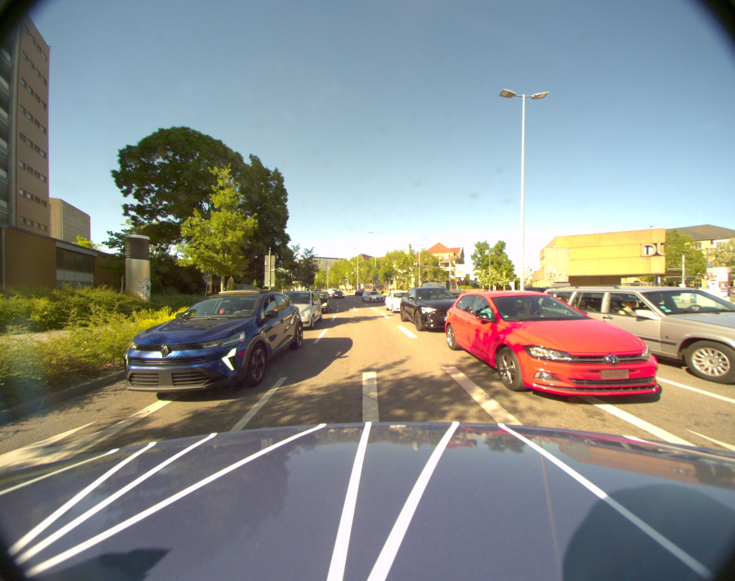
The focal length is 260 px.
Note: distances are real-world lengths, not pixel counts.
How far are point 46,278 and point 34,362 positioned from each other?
20530 millimetres

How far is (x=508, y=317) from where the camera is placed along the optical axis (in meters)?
5.99

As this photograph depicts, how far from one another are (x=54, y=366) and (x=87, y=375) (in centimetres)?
44

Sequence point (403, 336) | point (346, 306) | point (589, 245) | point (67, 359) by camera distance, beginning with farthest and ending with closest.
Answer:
point (589, 245), point (346, 306), point (403, 336), point (67, 359)

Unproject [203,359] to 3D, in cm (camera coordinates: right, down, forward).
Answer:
(-223, 89, 349)

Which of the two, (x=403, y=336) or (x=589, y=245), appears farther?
(x=589, y=245)

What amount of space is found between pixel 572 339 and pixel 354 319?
12095 millimetres

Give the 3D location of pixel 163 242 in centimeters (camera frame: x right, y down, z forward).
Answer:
(-2346, -576, 2947)

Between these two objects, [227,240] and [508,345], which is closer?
[508,345]

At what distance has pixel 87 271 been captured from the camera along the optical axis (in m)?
21.9

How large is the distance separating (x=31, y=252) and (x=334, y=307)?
19776mm

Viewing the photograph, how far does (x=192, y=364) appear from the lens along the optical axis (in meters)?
3.36

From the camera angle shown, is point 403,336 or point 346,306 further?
point 346,306

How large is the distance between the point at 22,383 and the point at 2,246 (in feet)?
60.0

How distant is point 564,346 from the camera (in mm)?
3413

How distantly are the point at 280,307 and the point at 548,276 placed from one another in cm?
1196

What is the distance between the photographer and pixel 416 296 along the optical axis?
10.4 metres

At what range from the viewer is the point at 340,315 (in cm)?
1725

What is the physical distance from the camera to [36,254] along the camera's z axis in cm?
1614

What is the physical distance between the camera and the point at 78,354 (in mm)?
4693

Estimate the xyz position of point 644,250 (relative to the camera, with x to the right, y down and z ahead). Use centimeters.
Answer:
(2905, -457, 2723)

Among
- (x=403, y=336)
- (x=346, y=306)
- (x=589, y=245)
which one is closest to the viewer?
(x=403, y=336)

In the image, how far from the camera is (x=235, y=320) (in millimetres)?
5848
